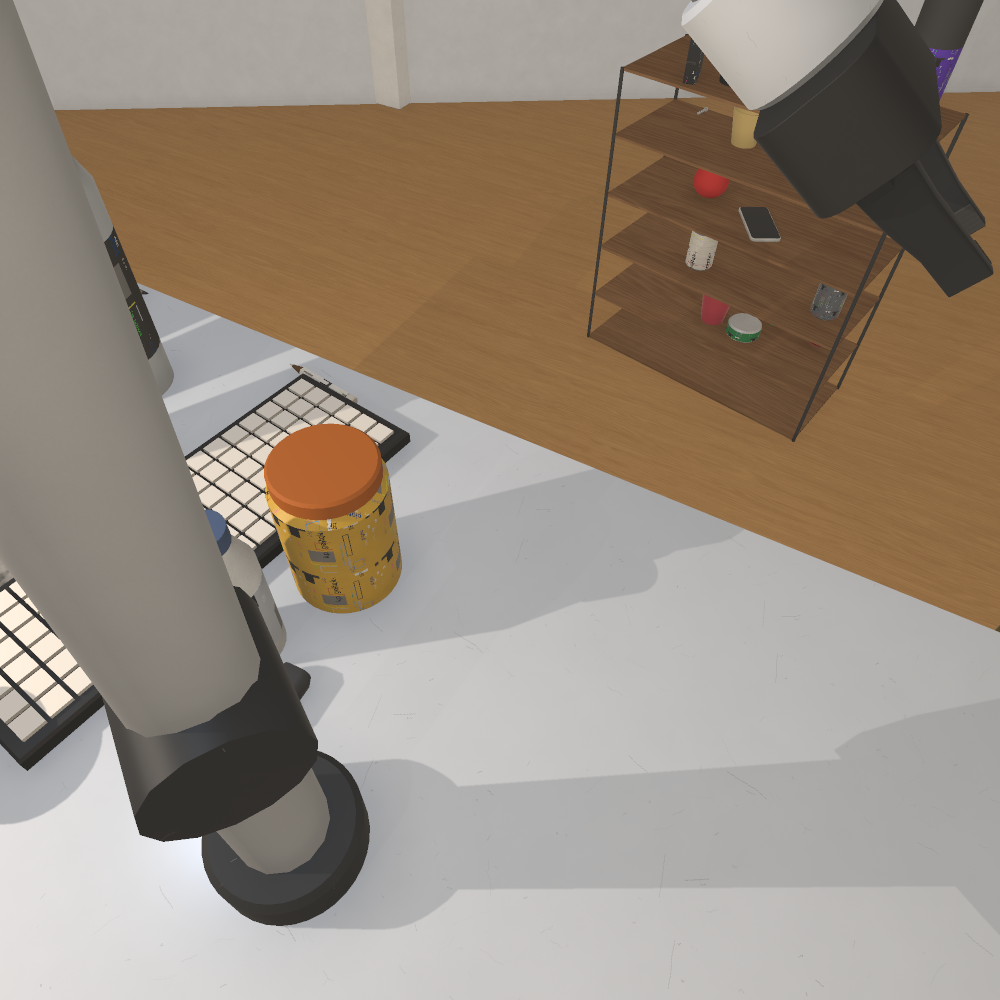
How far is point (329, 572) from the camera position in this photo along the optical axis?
49.2 centimetres

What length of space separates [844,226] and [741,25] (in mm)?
1645

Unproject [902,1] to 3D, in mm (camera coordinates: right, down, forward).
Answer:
(1628, -2016, 3014)

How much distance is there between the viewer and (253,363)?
0.716 meters

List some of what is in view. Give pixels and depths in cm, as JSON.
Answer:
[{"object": "jar", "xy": [334, 516], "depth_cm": 45.5}]

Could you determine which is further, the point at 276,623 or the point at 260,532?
the point at 260,532

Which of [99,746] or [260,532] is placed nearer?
[99,746]

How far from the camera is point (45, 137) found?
13.3 cm

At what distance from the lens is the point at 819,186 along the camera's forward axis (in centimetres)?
32.2

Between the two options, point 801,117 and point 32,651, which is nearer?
point 801,117

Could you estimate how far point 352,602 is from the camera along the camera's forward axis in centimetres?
52.2

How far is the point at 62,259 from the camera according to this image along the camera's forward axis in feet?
0.465

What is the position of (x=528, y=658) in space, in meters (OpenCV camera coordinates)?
(0.020, 0.110, 0.517)

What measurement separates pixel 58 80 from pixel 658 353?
2.709 metres

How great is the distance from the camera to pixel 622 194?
5.962ft

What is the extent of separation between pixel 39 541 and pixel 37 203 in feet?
0.266

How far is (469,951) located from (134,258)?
2499 millimetres

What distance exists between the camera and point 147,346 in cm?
64.9
